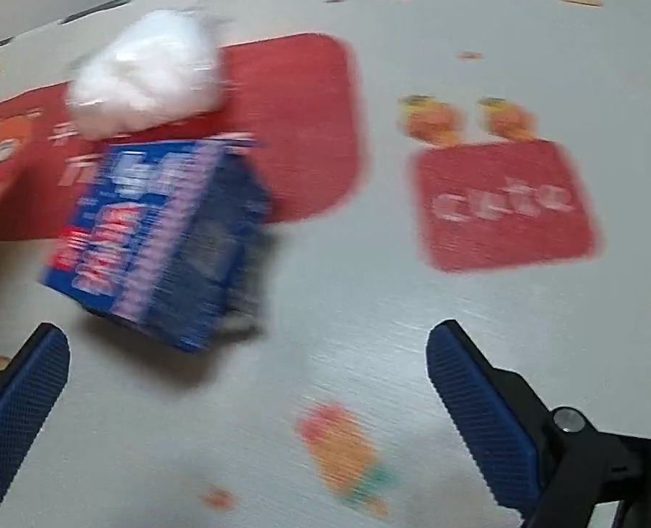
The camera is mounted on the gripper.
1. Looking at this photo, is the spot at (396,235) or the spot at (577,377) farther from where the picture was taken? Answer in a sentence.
Of the spot at (396,235) and the spot at (577,377), the one sitting further away is the spot at (396,235).
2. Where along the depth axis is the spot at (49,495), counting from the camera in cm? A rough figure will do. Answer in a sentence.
From the viewpoint of this photo, the spot at (49,495) is 16 cm away.
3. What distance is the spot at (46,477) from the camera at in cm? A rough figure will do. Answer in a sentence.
The camera is separated from the spot at (46,477) by 17 cm.
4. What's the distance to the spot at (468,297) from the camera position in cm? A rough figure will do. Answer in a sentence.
The spot at (468,297) has a depth from the camera of 19 cm.
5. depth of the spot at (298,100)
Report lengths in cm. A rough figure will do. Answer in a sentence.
The picture puts the spot at (298,100) at a depth of 27 cm.
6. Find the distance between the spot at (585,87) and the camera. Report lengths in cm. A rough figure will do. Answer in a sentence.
The camera depth at the spot at (585,87) is 25 cm.
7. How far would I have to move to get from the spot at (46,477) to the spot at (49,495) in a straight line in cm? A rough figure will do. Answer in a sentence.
The segment joining the spot at (46,477) and the spot at (49,495) has a length of 1 cm.
